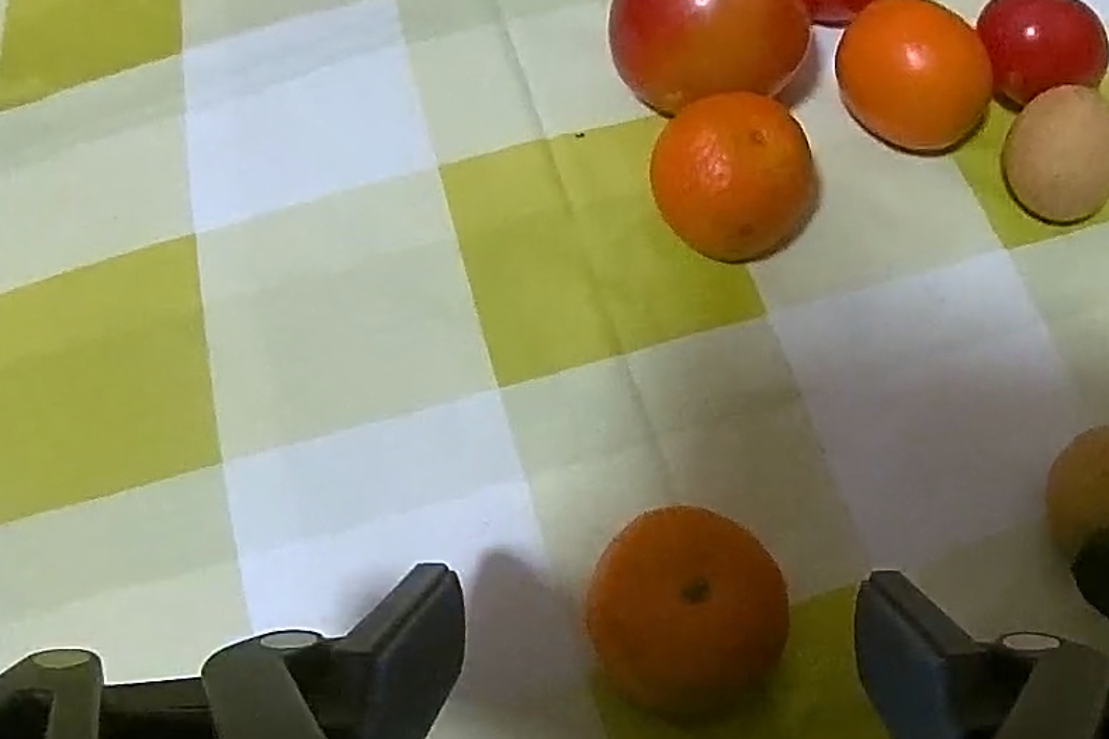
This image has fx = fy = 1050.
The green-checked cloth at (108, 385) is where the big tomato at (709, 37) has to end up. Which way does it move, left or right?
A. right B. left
B
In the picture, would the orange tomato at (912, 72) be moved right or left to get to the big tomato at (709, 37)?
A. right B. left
B
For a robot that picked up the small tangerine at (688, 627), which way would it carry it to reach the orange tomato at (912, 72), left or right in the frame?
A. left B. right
B
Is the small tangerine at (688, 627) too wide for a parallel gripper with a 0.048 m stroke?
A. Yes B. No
B
